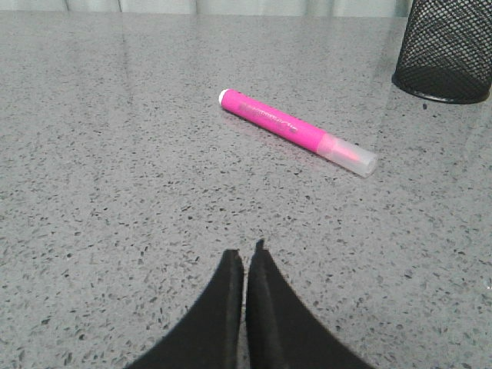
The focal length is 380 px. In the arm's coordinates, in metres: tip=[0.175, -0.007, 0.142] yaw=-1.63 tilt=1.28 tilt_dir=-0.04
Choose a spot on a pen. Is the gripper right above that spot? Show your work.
Pen: at (296, 131)
Spot straight below the gripper: (248, 347)
Error right in the picture ≈ 0.033 m
Error up in the picture ≈ 0.145 m
Picture right, in the arm's axes = (cos(yaw), sin(yaw)) = (cos(-1.63), sin(-1.63)) = (-0.059, -0.998)
Picture up, in the arm's axes = (-sin(yaw), cos(yaw)) = (0.998, -0.059)
Move = error right · picture right + error up · picture up = 0.033 · (-0.059, -0.998) + 0.145 · (0.998, -0.059) = (0.143, -0.041) m
Target = tip + move = (0.175, -0.007) + (0.143, -0.041) = (0.318, -0.048) m
Length of the move = √(0.143² + (-0.041)²) = 0.149 m
Lined up (within 0.02 m)? 0.149 ≥ 0.02, so no
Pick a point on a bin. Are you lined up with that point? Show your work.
Bin: at (447, 50)
Spot straight below the gripper: (248, 347)
Error right in the picture ≈ 0.172 m
Error up in the picture ≈ 0.250 m
Picture right, in the arm's axes = (cos(yaw), sin(yaw)) = (cos(-1.63), sin(-1.63)) = (-0.059, -0.998)
Picture up, in the arm's axes = (-sin(yaw), cos(yaw)) = (0.998, -0.059)
Move = error right · picture right + error up · picture up = 0.172 · (-0.059, -0.998) + 0.250 · (0.998, -0.059) = (0.239, -0.186) m
Target = tip + move = (0.175, -0.007) + (0.239, -0.186) = (0.414, -0.193) m
Length of the move = √(0.239² + (-0.186)²) = 0.303 m
Lined up (within 0.02 m)? 0.303 ≥ 0.02, so no
